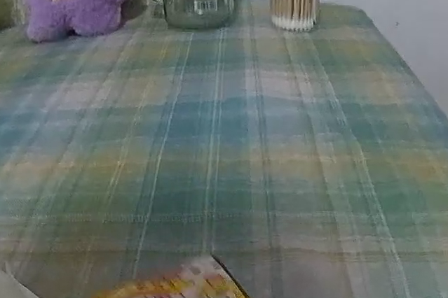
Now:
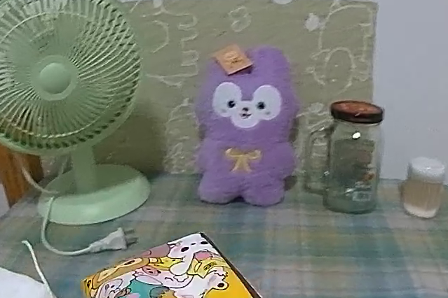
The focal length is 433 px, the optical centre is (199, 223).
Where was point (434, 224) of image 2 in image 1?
[307, 35]
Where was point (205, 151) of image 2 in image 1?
out of view
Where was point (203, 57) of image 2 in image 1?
out of view
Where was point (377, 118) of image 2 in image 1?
out of view
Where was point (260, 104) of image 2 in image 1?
out of view
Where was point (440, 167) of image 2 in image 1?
out of view
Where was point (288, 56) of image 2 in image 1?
out of view
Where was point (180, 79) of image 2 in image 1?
out of view
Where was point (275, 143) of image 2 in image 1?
out of view
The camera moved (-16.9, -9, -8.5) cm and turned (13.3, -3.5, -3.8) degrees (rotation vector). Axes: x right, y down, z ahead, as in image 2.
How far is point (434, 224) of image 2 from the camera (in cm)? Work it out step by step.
In image 1: (307, 35)
Lens distortion: too large to triangulate
Depth by eye: about 52.3 cm
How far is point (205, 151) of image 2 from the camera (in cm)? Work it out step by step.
In image 1: out of view, so can't triangulate
Depth by eye: about 58.9 cm
